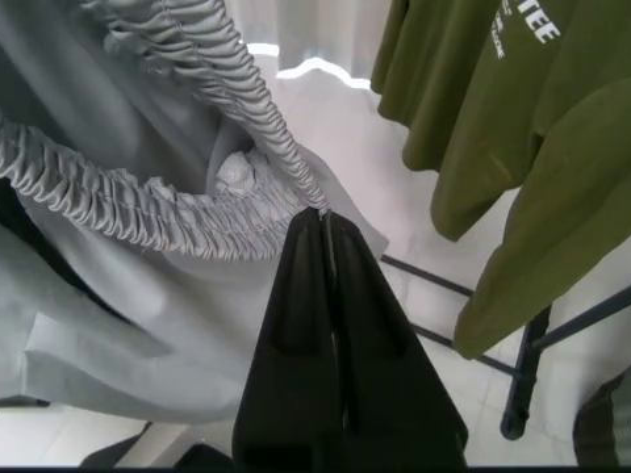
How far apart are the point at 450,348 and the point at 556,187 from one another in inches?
27.52

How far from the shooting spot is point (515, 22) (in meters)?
0.411

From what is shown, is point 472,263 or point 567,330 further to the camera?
point 472,263

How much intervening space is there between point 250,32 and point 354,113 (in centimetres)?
49.5

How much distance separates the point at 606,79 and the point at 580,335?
89.4 centimetres

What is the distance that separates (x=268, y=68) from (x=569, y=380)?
1.264 meters

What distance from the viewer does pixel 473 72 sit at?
0.524 metres

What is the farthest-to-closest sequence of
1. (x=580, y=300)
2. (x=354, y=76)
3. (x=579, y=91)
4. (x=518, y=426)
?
(x=354, y=76)
(x=580, y=300)
(x=518, y=426)
(x=579, y=91)

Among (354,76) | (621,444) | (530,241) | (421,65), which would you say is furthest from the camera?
(354,76)

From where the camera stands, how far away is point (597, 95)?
33.3 centimetres

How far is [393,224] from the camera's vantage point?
46.53 inches

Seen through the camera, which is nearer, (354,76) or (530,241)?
(530,241)

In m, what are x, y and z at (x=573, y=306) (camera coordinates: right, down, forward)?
(0.634, 0.173, 1.075)

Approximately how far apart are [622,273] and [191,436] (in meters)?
1.110

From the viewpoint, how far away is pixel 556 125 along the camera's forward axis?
378 millimetres

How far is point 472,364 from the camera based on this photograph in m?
0.997

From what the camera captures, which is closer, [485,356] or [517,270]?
[517,270]

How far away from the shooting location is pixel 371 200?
1.222m

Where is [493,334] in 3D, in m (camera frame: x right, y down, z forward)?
(0.255, 0.140, 0.622)

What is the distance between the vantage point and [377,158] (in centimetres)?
129.2

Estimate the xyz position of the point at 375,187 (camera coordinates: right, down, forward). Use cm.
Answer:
(17.2, -14.4, 124.2)

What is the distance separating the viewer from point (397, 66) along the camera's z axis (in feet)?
2.186

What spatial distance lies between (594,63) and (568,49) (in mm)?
34
